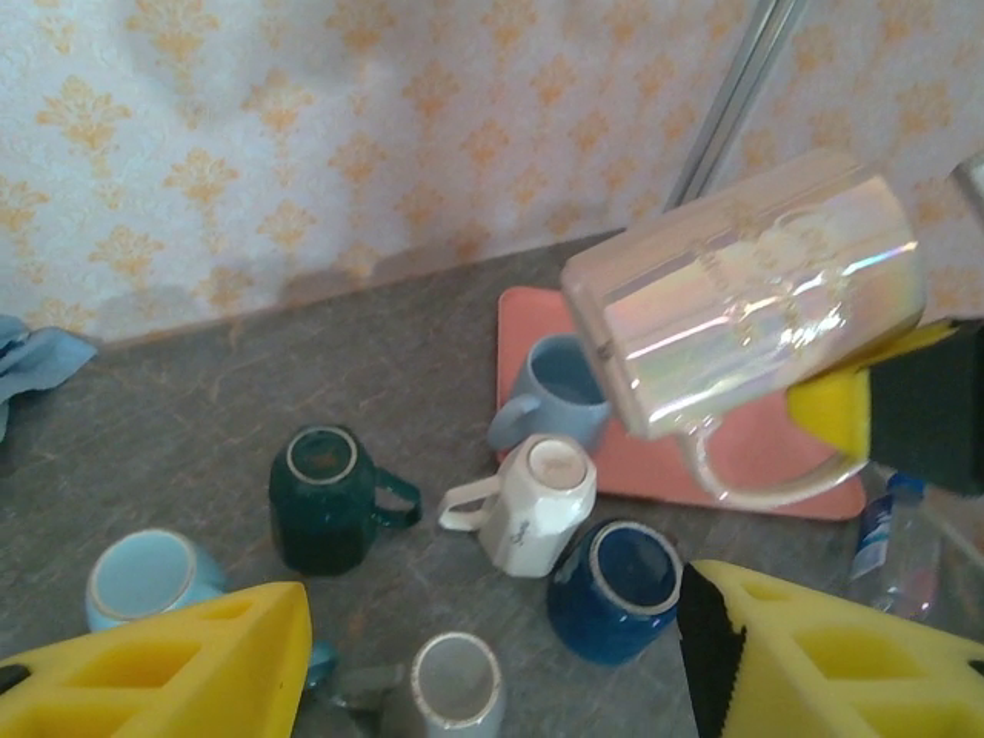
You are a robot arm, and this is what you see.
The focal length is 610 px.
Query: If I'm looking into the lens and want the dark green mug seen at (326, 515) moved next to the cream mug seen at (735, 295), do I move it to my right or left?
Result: Left.
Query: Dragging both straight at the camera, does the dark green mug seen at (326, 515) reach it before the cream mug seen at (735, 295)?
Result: No.
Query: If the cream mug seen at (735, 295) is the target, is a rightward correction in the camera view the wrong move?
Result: No.
